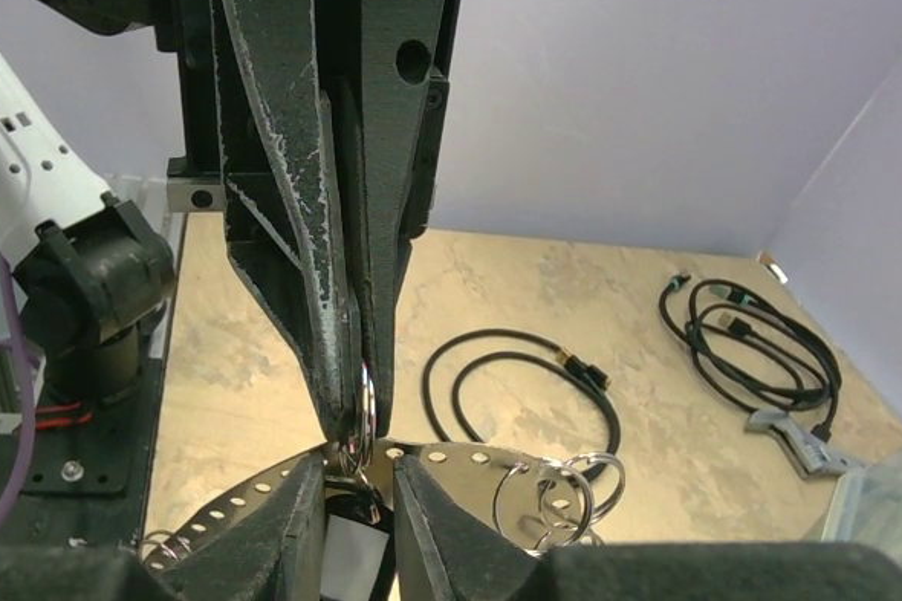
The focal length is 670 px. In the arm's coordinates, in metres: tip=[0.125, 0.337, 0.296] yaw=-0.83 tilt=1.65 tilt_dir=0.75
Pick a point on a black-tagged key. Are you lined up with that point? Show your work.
Black-tagged key: at (358, 568)
Spot straight below the gripper: (359, 445)
Error right in the picture ≈ 0.002 m
Error up in the picture ≈ -0.023 m
Picture right, in the arm's axes = (cos(yaw), sin(yaw)) = (cos(-0.83), sin(-0.83)) = (0.675, -0.738)
Picture up, in the arm's axes = (-sin(yaw), cos(yaw)) = (0.738, 0.675)
Move = error right × picture right + error up × picture up = 0.002 × (0.675, -0.738) + (-0.023) × (0.738, 0.675) = (-0.016, -0.017) m
New position = tip + move = (0.125, 0.337) + (-0.016, -0.017) = (0.109, 0.320) m
Length of the move = √((-0.016)² + (-0.017)²) = 0.023 m
Lined up (within 0.02 m)? 0.023 ≥ 0.02, so no
